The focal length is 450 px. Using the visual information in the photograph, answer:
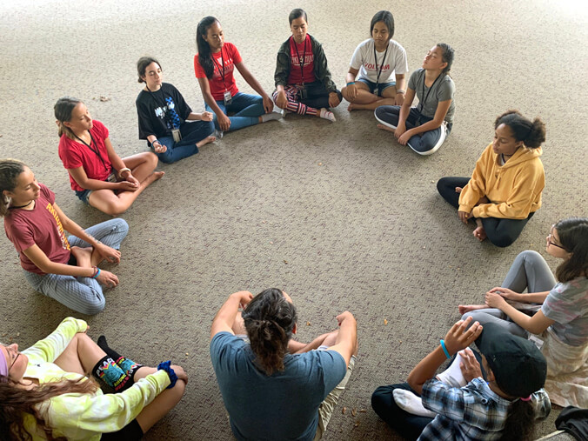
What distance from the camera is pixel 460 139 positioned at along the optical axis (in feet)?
9.73

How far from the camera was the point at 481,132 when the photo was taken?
119 inches

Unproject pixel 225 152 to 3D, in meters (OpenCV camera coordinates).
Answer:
(-0.45, -0.44, 2.92)

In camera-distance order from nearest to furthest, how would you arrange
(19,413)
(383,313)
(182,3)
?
1. (19,413)
2. (383,313)
3. (182,3)

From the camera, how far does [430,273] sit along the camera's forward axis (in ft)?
7.18

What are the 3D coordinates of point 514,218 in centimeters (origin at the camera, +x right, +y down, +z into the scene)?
(109, -1, 222)

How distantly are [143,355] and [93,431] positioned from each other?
556 mm

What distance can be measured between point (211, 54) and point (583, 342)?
2.52 m

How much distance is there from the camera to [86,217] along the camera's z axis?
8.19 feet

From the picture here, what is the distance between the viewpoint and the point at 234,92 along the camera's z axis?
124 inches

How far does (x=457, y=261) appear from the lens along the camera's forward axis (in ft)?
7.36

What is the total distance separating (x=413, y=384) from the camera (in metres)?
1.66

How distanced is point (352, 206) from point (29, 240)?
159 centimetres

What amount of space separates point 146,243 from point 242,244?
51cm

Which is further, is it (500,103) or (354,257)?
(500,103)

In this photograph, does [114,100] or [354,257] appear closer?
[354,257]

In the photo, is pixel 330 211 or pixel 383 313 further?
pixel 330 211

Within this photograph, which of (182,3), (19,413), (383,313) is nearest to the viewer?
(19,413)

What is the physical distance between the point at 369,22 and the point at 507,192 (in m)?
2.79

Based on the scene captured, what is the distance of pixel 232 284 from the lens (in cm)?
214

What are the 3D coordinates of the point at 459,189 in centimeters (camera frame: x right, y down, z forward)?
(92, -17, 248)

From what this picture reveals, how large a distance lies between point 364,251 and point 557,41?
3.25m

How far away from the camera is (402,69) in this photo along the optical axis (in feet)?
10.0
